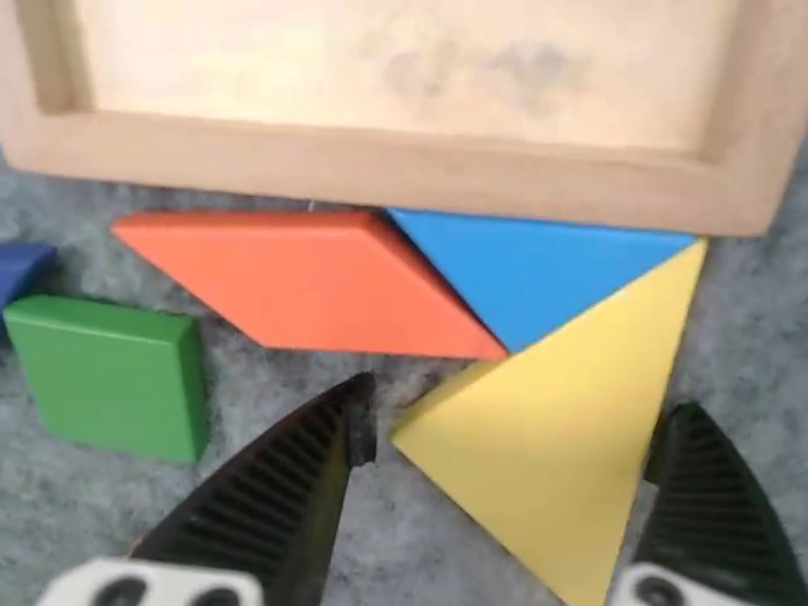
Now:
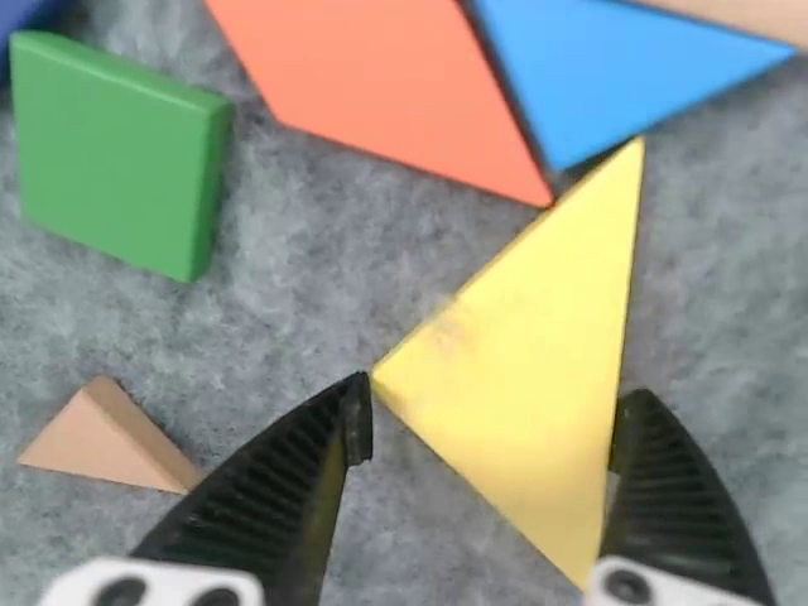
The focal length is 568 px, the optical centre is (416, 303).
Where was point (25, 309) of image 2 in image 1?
[69, 490]
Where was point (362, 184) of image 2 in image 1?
[320, 364]
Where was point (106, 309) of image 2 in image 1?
[134, 483]
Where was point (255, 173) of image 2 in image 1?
[228, 371]
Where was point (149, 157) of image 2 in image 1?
[135, 383]
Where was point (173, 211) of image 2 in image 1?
[166, 418]
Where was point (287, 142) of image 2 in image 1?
[248, 341]
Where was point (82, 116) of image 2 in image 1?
[74, 362]
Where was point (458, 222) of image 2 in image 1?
[410, 383]
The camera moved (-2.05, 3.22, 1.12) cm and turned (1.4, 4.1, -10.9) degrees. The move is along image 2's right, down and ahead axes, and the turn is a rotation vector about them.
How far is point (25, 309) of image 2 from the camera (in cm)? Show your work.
Same point in image 1: (69, 490)
Lens distortion: small
Without the rotation = (69, 490) rotated by (-1.4, -4.1, 10.9) degrees = (-25, 438)
Disparity in y = 438 - 309 = 129 px
Pixels from centre = 438 - 303 = 135 px
Depth = (focal length * move down - pixels from centre * move ahead) / disparity = (568 * 3.22 - 135 * 1.12) / 129 = (1828.96 - 151.2) / 129 = 1677.76 / 129 = 13.0 cm
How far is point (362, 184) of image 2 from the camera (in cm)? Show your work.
Same point in image 1: (320, 364)
Lens distortion: small
Without the rotation = (320, 364) rotated by (-1.4, -4.1, 10.9) degrees = (266, 356)
Disparity in y = 356 - 184 = 172 px
Pixels from centre = 356 - 303 = 53 px
Depth = (focal length * move down - pixels from centre * move ahead) / disparity = (568 * 3.22 - 53 * 1.12) / 172 = (1828.96 - 59.36) / 172 = 1769.6 / 172 = 10.3 cm
